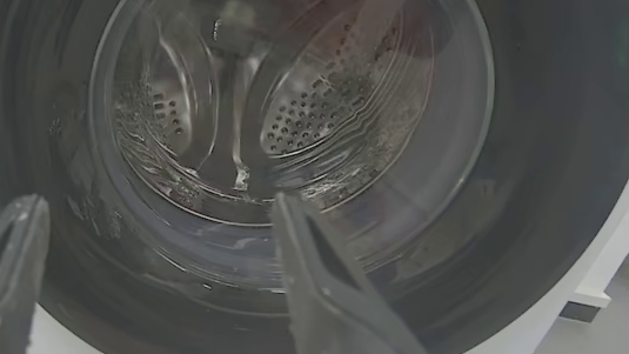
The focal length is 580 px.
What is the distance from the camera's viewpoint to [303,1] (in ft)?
1.47

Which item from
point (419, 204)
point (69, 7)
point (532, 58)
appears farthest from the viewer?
point (419, 204)

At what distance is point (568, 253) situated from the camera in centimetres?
49.5

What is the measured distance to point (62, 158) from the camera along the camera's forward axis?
16.43 inches

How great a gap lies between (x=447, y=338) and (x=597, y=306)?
3.375 ft

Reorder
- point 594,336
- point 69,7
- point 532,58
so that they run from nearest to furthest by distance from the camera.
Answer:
1. point 69,7
2. point 532,58
3. point 594,336

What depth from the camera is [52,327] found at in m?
0.49

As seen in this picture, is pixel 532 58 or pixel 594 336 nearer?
pixel 532 58

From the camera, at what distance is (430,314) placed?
0.51m

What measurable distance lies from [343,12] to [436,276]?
8.88 inches

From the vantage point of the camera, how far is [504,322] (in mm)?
518

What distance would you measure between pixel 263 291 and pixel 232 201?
0.288ft

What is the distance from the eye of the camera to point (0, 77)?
365 millimetres

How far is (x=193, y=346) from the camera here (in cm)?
48.6

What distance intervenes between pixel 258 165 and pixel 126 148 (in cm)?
12.1

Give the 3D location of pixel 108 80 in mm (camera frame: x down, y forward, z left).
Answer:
(-76, 431, 159)

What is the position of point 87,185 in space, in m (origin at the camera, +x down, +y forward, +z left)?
(0.007, 0.441, 0.181)

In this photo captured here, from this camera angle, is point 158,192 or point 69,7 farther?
point 158,192

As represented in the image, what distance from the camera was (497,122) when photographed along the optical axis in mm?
472

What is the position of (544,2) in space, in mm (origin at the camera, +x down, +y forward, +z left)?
(-115, 421, -148)

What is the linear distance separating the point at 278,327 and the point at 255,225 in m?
0.10

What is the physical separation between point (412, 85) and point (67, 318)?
344 mm

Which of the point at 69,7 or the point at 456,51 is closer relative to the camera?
the point at 69,7
